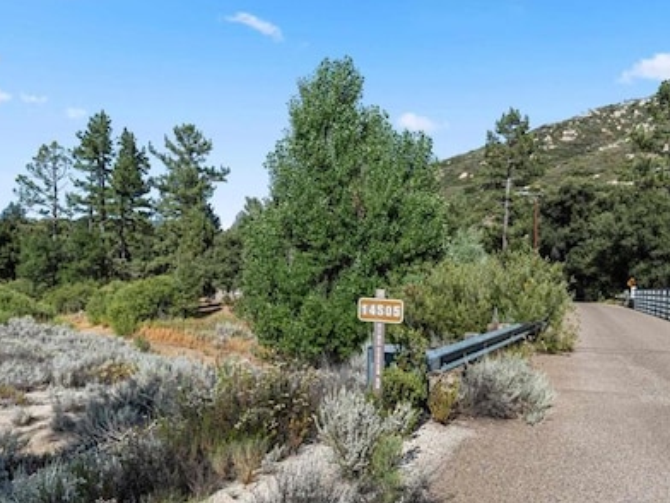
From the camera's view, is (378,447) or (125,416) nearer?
(378,447)

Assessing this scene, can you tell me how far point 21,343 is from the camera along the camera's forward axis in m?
17.3

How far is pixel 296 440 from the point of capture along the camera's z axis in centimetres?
599

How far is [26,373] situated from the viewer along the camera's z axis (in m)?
12.6

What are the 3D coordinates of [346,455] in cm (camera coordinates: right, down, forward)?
(10, 172, 524)

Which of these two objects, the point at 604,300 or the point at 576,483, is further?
the point at 604,300

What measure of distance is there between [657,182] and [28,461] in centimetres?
6025

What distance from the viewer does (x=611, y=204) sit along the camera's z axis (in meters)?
64.3

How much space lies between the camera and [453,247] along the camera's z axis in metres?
32.7

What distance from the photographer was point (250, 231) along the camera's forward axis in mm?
19128

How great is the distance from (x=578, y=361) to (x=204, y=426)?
9.25 metres

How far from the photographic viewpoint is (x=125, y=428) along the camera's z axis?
7.30 m

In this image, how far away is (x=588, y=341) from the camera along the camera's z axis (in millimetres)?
16549

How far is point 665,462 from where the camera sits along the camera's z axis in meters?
5.63

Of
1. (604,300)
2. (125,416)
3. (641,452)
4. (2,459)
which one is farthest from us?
(604,300)

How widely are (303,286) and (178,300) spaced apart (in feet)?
67.5

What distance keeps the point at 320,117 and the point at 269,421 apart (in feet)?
49.7

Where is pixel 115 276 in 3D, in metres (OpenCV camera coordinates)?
(-20.68, 2.40, 60.65)

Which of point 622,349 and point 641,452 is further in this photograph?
point 622,349

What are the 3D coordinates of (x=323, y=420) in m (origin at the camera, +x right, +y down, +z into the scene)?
(-0.10, 1.63, 6.02)

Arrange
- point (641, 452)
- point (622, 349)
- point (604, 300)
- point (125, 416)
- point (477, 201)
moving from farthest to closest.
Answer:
point (477, 201) > point (604, 300) > point (622, 349) > point (125, 416) > point (641, 452)

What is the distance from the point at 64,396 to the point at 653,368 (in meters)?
10.6

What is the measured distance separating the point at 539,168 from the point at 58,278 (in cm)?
4580
